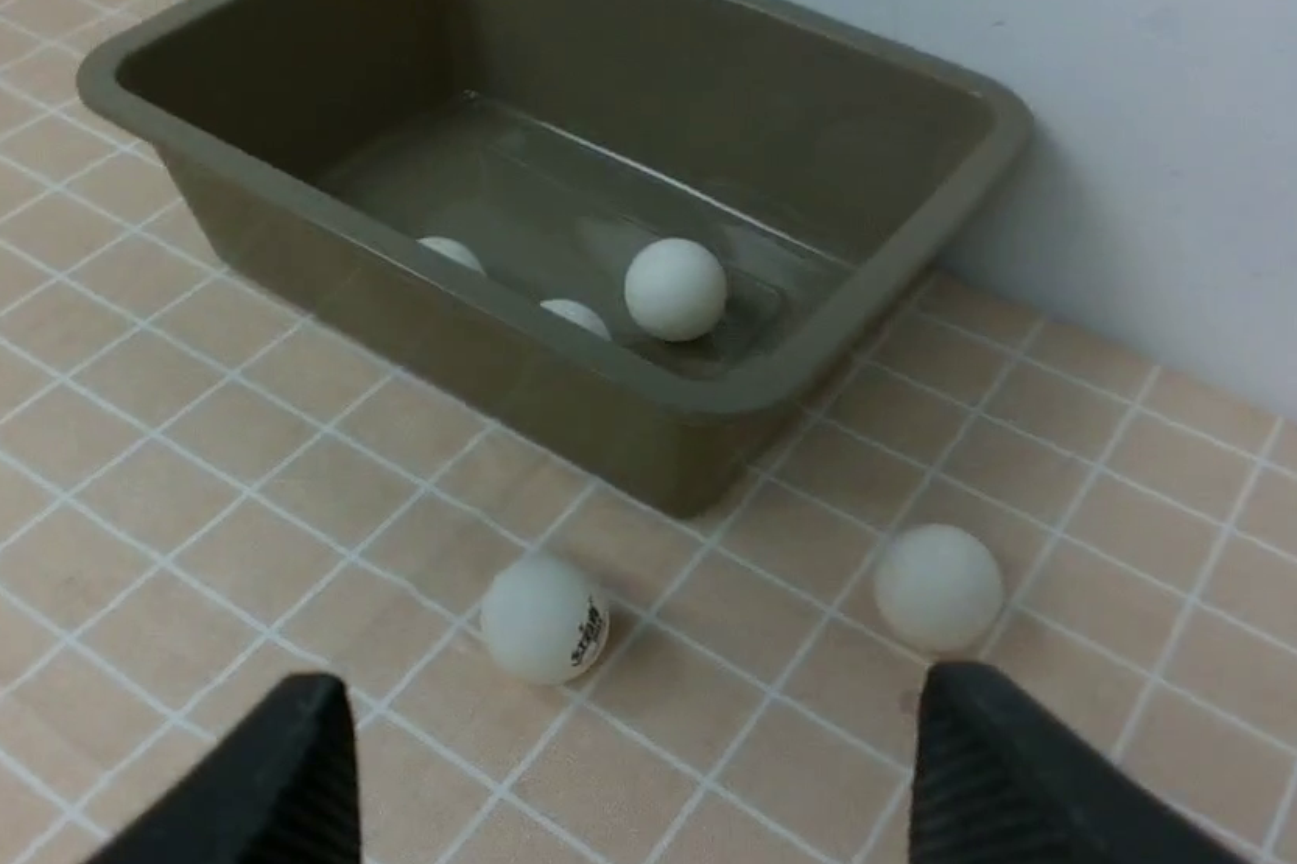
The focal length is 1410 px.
The real-world width of the table tennis ball @ 547,621 is close to 0.04 m.
